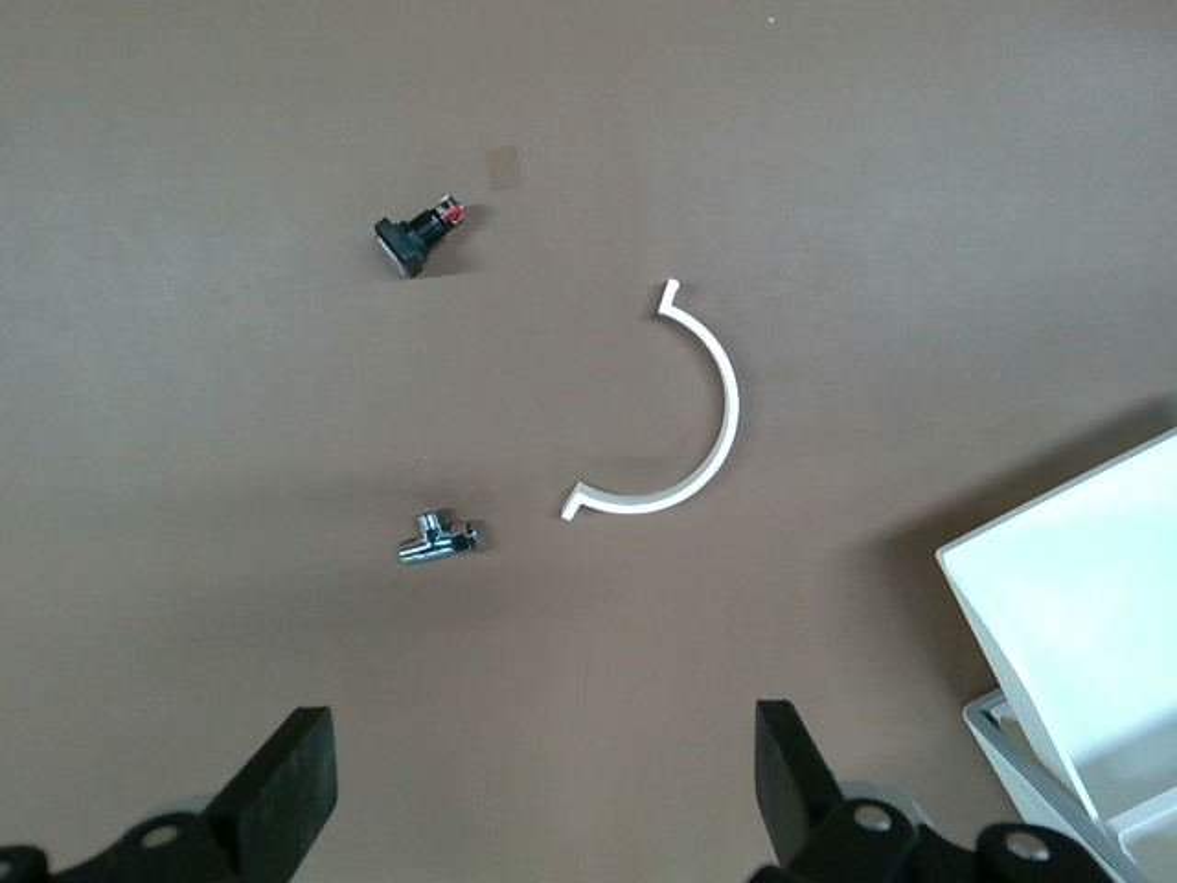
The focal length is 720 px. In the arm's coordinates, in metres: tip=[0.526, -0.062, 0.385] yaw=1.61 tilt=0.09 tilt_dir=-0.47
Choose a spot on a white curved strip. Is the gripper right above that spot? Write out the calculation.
White curved strip: pixel (585, 495)
Where the gripper would land: (604, 444)
Offset right in the picture: about -0.014 m
Offset up in the picture: about -0.036 m
Picture right, in the arm's axes = (cos(yaw), sin(yaw)) = (cos(1.61), sin(1.61)) = (-0.039, 0.999)
Picture up, in the arm's axes = (-sin(yaw), cos(yaw)) = (-0.999, -0.039)
Move = offset right * picture right + offset up * picture up = -0.014 * (-0.039, 0.999) + (-0.036) * (-0.999, -0.039) = (0.037, -0.013) m
Goal = tip + move = (0.526, -0.062) + (0.037, -0.013) = (0.563, -0.075) m
Distance to move = sqrt(0.037^2 + (-0.013)^2) = 0.039 m
Lined up (within 0.02 m)? 0.039 >= 0.02, so no
